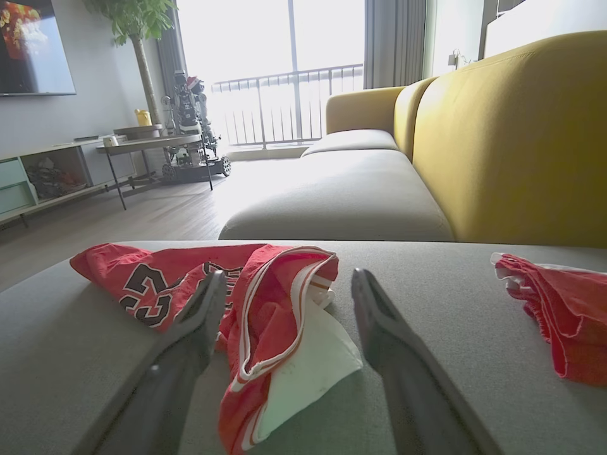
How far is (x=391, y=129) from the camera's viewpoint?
263.4 cm

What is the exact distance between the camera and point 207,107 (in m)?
3.016

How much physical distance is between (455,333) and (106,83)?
367.3 centimetres

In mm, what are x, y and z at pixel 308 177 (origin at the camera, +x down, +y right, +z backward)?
(-169, 16, -1080)

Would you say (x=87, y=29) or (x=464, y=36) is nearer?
(x=464, y=36)

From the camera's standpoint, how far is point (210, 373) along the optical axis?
282 mm

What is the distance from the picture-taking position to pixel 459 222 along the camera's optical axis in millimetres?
713

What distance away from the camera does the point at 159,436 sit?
61 mm

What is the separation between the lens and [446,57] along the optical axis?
2.238m

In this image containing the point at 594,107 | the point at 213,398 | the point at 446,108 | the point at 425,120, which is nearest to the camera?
the point at 213,398

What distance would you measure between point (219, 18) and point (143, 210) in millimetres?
2683

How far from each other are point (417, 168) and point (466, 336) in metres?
1.171

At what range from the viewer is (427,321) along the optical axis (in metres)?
0.324

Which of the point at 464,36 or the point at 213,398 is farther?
the point at 464,36

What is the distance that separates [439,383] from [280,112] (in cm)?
416.8

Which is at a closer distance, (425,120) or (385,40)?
(425,120)

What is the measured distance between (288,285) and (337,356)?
7.2 cm

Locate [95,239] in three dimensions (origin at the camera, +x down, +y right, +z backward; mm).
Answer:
(75, -1229, -1779)

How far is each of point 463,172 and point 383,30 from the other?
3.245 meters

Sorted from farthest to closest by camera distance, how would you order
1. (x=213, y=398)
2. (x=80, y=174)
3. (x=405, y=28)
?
1. (x=405, y=28)
2. (x=80, y=174)
3. (x=213, y=398)

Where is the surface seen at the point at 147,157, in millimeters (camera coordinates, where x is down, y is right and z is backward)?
(-709, -1570, -3084)

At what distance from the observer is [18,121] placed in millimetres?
2198

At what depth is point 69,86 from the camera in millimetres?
2500
